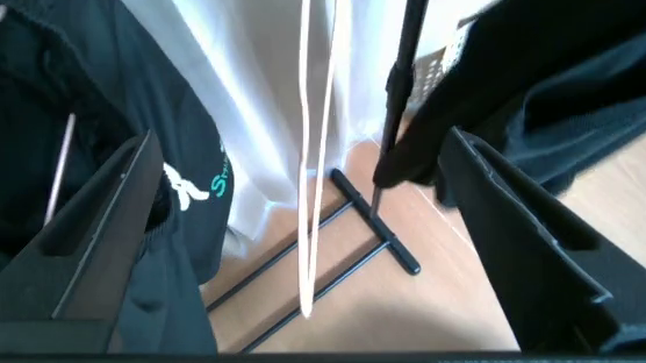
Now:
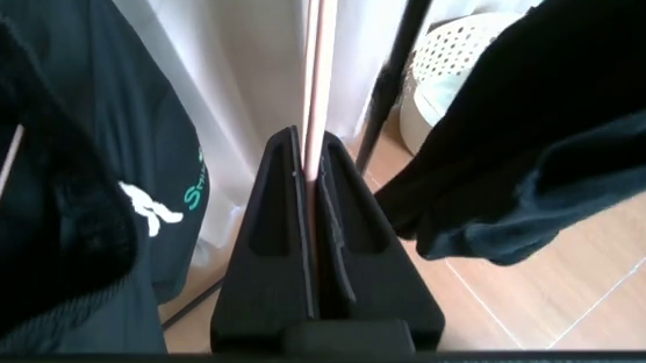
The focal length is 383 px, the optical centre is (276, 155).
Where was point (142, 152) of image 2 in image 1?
[167, 143]
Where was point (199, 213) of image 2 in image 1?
[225, 201]
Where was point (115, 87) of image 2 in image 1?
[141, 86]
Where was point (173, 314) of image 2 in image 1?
[211, 303]
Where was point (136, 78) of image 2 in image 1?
[160, 77]
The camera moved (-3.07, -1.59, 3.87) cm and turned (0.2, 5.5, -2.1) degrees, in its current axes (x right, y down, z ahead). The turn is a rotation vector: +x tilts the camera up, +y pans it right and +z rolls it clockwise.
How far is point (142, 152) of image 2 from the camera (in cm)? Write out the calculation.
In image 1: (167, 143)
Lens distortion: small
With the camera's turn undone = (167, 143) rotated by (-0.2, -5.5, 2.1) degrees = (127, 139)
Disparity in x = 127 − 142 = -15 px
Pixels from centre = 127 − 276 = -149 px
Depth = (focal length × move right − pixels from centre × move ahead) / disparity = (383 × (-3.07) − (-149) × 3.87) / (-15) = (-1175.81 − (-576.63)) / (-15) = -599.18 / (-15) = 39.9 cm
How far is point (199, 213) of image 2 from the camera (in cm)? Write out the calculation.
In image 1: (225, 201)
Lens distortion: small
With the camera's turn undone = (225, 201) rotated by (-0.2, -5.5, 2.1) degrees = (185, 201)
Disparity in x = 185 − 199 = -14 px
Pixels from centre = 185 − 276 = -91 px
Depth = (focal length × move right − pixels from centre × move ahead) / disparity = (383 × (-3.07) − (-91) × 3.87) / (-14) = (-1175.81 − (-352.17)) / (-14) = -823.64 / (-14) = 58.8 cm
